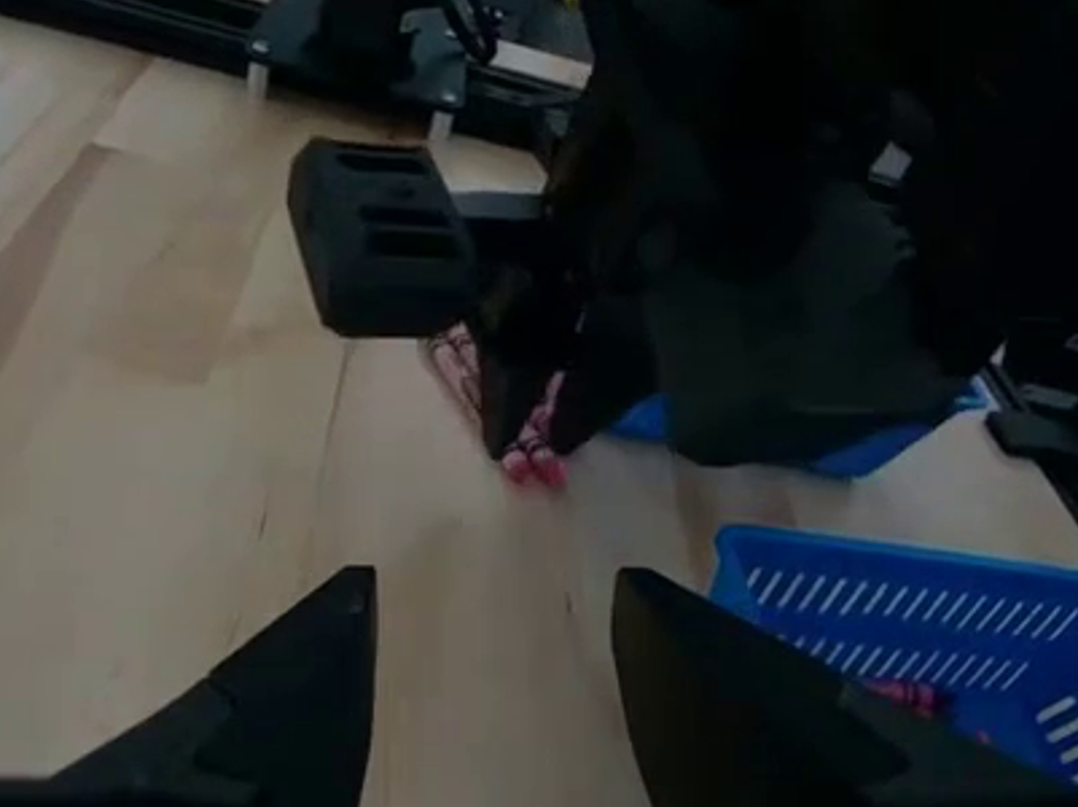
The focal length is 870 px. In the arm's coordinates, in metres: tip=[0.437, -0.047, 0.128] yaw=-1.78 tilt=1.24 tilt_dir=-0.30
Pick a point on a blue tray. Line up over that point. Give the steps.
Blue tray: pixel (1065, 657)
Where the gripper would land: below the picture
Error right in the picture ~ 0.227 m
Error up in the picture ~ 0.102 m
Picture right, in the arm's axes = (cos(yaw), sin(yaw)) = (cos(-1.78), sin(-1.78)) = (-0.208, -0.978)
Picture up, in the arm's axes = (-sin(yaw), cos(yaw)) = (0.978, -0.208)
Move = error right * picture right + error up * picture up = 0.227 * (-0.208, -0.978) + 0.102 * (0.978, -0.208) = (0.053, -0.243) m
Goal = tip + move = (0.437, -0.047) + (0.053, -0.243) = (0.490, -0.290) m
Length of the move = sqrt(0.053**2 + (-0.243)**2) = 0.249 m
Already lined up (within 0.02 m)? 0.249 >= 0.02, so no
